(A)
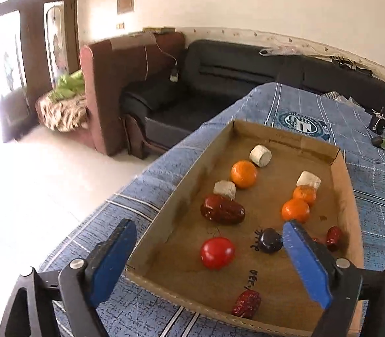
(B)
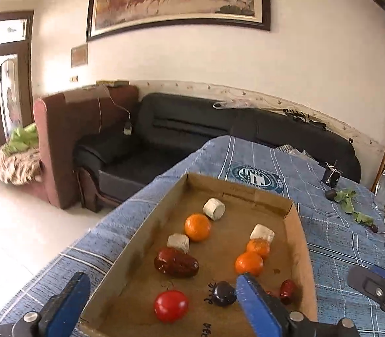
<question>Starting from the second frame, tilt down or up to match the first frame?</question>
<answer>Down.</answer>
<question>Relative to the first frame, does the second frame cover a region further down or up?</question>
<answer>Up.</answer>
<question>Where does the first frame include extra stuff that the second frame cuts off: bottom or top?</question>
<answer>Bottom.</answer>
